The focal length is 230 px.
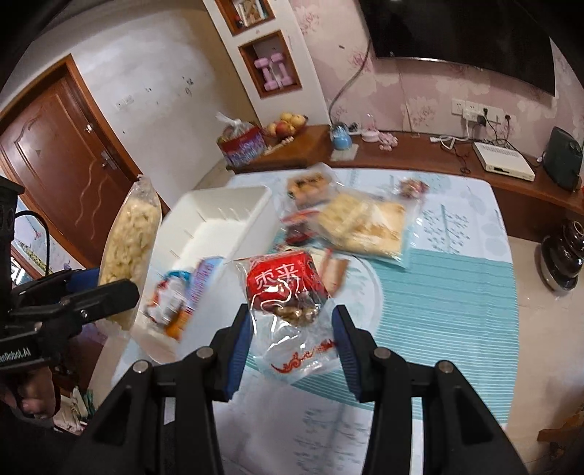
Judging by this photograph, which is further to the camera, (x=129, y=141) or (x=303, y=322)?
(x=129, y=141)

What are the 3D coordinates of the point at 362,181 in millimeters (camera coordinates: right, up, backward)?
(143, 144, -426)

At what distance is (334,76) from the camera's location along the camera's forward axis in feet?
3.102

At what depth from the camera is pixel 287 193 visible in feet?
1.365

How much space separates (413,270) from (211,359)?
0.939 feet

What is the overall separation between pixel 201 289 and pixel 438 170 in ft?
3.285

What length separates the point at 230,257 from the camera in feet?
0.951

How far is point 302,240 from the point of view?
356mm

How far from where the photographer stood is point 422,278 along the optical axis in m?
0.267

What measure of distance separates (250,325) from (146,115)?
218.3cm

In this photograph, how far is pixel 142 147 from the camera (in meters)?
1.463

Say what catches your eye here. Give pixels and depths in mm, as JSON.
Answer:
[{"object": "red-labelled packet", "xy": [284, 289], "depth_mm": 124}, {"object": "bench", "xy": [438, 311], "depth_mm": 232}]

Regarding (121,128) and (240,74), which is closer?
(240,74)

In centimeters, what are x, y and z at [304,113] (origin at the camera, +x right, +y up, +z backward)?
(6.8, 80.6, -113.0)

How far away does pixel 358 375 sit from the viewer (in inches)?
2.64

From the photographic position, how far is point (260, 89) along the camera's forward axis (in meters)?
1.070

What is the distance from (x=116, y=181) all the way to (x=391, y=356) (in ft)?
7.216
